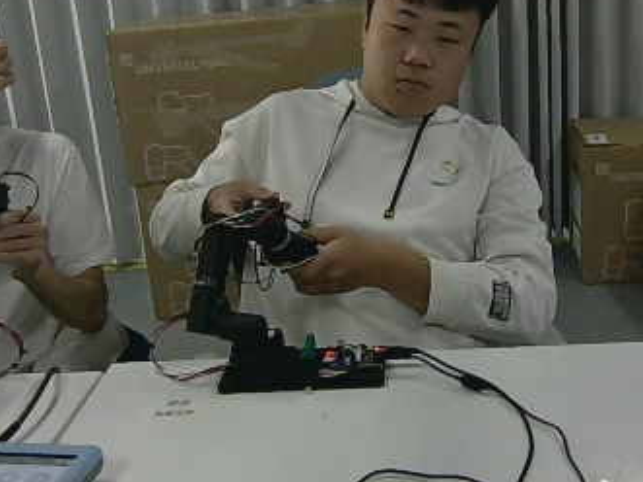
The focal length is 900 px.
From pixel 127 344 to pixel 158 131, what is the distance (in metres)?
1.323

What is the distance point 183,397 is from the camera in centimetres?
107.3

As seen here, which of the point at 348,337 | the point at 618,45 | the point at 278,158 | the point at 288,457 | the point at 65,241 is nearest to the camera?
the point at 288,457

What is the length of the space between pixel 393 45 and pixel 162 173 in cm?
162.6

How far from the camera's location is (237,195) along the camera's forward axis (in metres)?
1.319

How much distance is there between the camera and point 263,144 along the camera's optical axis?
141.7 cm

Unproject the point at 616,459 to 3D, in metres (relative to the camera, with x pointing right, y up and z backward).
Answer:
(0.288, -0.213, -0.871)

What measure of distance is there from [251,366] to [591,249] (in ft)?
6.620

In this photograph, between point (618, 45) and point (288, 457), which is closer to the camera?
point (288, 457)

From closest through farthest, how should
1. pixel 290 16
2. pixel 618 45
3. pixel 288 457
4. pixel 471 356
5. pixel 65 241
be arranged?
pixel 288 457 → pixel 471 356 → pixel 65 241 → pixel 290 16 → pixel 618 45

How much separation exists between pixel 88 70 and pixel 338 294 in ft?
7.209

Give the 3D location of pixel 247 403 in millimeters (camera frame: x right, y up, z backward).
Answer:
(-84, -185, -1044)

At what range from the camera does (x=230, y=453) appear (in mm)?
954

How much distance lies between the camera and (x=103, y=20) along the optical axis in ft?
10.255

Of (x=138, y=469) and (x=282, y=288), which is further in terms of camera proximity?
(x=282, y=288)

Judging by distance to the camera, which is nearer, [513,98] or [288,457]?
[288,457]

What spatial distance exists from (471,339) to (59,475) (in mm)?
615

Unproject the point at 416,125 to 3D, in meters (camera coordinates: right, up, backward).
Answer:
(0.148, 0.181, -1.390)

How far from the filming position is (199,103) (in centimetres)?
273.0

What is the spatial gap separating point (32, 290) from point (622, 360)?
0.879 m

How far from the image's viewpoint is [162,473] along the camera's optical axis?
932mm

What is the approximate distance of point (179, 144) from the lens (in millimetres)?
2766

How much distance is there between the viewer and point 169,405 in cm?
105.7
